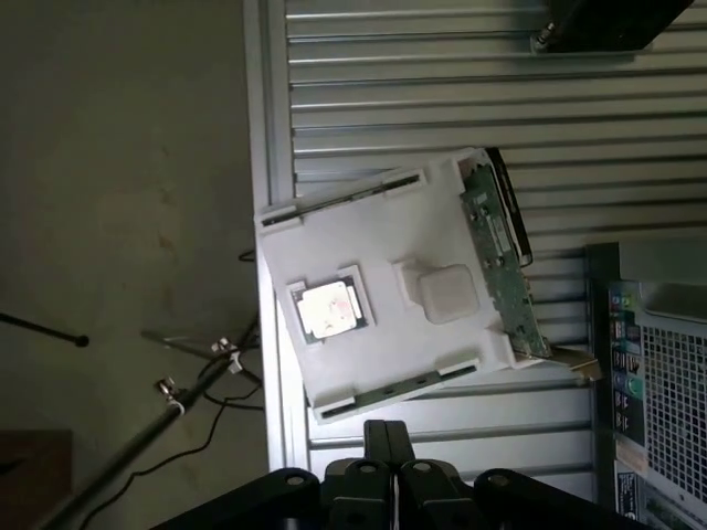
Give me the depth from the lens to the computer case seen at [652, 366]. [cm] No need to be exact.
33cm
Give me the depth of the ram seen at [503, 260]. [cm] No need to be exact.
33cm
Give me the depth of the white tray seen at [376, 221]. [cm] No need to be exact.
38cm
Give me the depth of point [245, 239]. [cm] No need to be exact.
124cm
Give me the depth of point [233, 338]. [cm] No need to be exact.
124cm
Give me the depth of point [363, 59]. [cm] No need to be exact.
39cm
